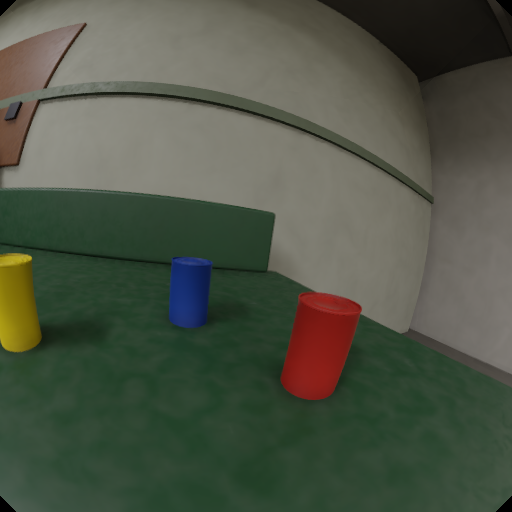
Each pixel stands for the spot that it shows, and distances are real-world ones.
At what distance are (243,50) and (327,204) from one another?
154.4cm

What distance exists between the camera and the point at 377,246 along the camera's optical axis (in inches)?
75.64

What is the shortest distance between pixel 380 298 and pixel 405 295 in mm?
619

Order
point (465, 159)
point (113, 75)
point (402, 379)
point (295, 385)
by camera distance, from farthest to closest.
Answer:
1. point (465, 159)
2. point (113, 75)
3. point (402, 379)
4. point (295, 385)

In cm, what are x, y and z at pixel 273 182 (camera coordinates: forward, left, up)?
(144.9, -12.5, 52.6)

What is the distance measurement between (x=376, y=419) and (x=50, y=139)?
2.04m

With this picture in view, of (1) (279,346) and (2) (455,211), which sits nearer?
(1) (279,346)

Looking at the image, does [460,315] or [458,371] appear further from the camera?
[460,315]

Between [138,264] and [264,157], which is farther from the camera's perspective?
[264,157]

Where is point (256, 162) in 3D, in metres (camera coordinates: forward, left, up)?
(1.384, -0.004, 0.655)

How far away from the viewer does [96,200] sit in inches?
32.63

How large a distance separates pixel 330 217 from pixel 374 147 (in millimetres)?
1016

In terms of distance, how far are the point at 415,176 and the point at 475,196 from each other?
103.6 cm

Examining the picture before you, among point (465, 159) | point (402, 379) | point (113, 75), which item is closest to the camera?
point (402, 379)

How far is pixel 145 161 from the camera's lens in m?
1.13

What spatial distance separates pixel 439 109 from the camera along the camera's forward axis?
1.96 metres

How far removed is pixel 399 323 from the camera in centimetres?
235.0

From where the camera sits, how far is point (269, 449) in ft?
0.52

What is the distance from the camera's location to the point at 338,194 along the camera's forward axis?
1658 millimetres

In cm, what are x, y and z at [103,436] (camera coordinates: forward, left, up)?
(11.8, 15.6, -18.4)

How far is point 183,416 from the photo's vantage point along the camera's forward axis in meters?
0.19

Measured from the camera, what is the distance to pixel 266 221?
3.788 feet

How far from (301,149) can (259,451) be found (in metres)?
1.72
